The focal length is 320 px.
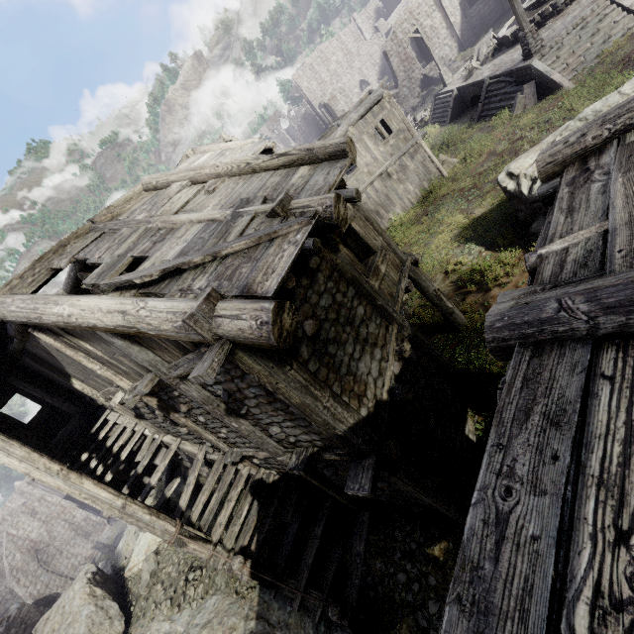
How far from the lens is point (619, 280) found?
65.9 inches

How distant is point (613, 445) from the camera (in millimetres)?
1425

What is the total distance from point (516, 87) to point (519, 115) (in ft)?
6.26

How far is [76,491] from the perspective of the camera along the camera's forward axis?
6.32m

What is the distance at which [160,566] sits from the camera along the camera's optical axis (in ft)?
40.4

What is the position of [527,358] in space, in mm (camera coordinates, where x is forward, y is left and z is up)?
(1980, -1315, -257)

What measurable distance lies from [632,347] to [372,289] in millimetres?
4745

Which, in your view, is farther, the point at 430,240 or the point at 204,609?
the point at 430,240

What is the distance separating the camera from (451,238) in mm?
13094

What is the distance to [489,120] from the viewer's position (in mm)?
18469

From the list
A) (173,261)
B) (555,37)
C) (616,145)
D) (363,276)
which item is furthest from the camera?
(555,37)

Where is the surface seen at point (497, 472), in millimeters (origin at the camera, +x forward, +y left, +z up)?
(1705, -972, -834)

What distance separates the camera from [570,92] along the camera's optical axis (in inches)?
557

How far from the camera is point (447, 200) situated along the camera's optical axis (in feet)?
51.3

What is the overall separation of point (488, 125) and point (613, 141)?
19409mm

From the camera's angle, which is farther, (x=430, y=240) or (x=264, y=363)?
(x=430, y=240)

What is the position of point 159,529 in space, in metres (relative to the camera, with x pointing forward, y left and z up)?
(7.00, 3.47, -4.69)

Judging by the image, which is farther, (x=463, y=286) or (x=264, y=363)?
(x=463, y=286)

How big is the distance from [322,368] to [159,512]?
5584mm

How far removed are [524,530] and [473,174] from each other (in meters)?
17.3

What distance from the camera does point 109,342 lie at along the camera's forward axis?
19.4ft

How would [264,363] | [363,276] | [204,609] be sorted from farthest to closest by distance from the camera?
[204,609] → [363,276] → [264,363]

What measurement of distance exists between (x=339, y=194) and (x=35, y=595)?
126ft
